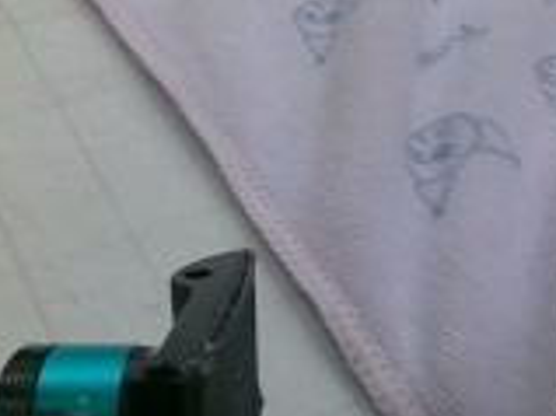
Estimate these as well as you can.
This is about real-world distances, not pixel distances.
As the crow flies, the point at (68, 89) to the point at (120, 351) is 10 cm.
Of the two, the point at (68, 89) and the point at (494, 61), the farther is the point at (494, 61).
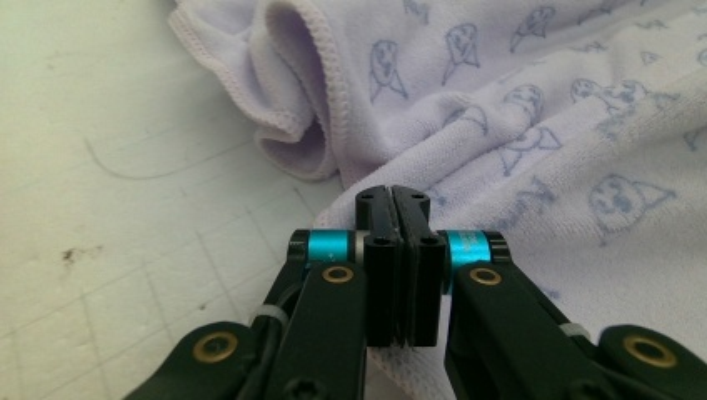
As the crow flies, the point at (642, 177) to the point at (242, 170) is 16 cm.
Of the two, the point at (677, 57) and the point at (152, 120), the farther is the point at (677, 57).
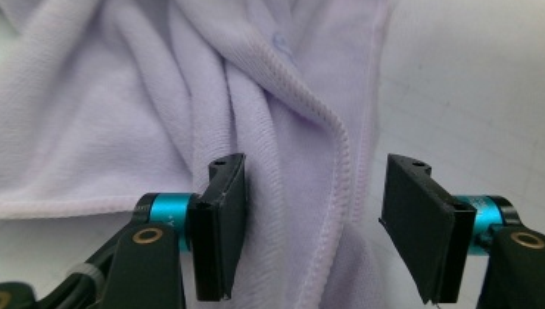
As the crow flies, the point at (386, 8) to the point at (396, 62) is 5 cm.
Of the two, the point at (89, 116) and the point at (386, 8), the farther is the point at (386, 8).
